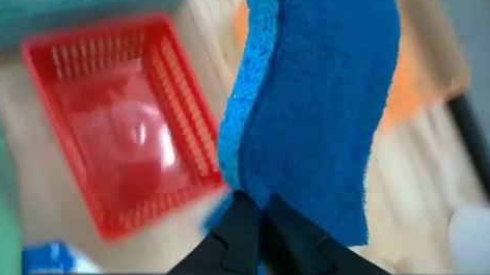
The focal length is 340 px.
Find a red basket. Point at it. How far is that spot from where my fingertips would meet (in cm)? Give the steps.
Where the fingertips would meet: pixel (260, 206), depth ≈ 10.9 cm
Red basket: pixel (118, 143), depth ≈ 29.7 cm
Forward = object depth − fingertip depth = 29.7 − 10.9 = 18.8 cm
Right of the fingertips ≈ -10.6 cm
Down from the fingertips ≈ -2.3 cm
Straight-line distance = √(forward² + right² + down²) = √(18.8² + (-10.6)² + (-2.3)²) = 21.7 cm
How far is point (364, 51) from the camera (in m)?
0.12
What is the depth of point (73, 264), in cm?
23.1
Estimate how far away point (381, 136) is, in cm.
42.6
